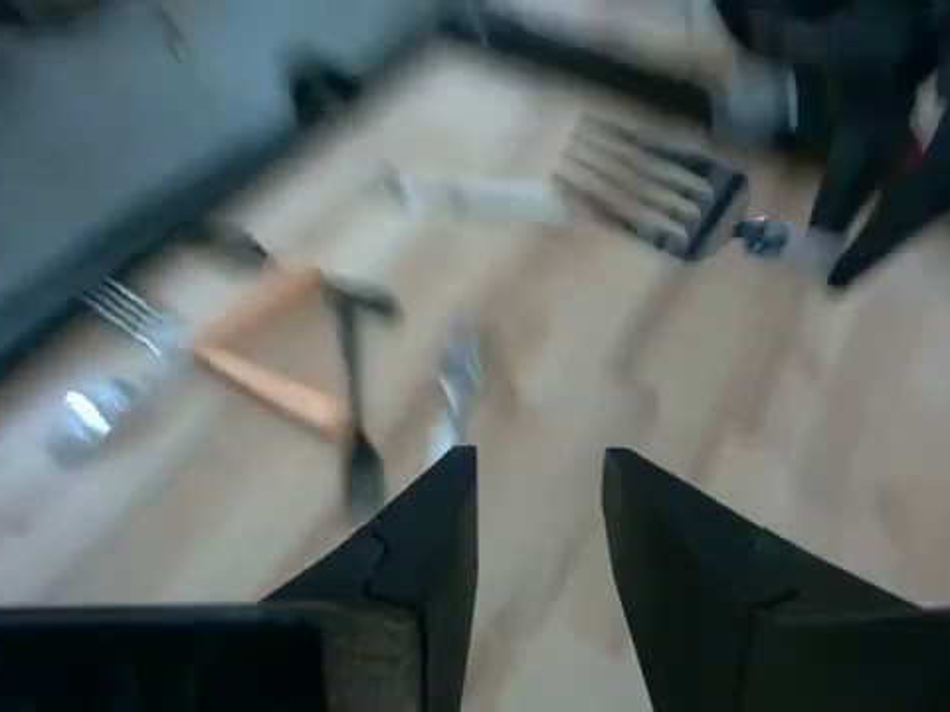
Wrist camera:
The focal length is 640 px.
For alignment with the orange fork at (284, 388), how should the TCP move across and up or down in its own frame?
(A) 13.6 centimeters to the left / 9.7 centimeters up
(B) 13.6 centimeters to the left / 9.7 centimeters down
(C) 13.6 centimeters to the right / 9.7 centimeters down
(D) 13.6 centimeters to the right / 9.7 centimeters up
(B)
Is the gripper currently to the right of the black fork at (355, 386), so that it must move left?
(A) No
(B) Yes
(B)
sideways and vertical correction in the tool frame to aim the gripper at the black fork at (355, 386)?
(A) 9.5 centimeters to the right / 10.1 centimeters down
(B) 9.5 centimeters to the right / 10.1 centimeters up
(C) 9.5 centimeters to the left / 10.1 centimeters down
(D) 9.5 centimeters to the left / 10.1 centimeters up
(C)
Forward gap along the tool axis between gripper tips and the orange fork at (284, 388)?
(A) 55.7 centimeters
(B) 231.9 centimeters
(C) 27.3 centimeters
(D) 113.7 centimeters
(C)
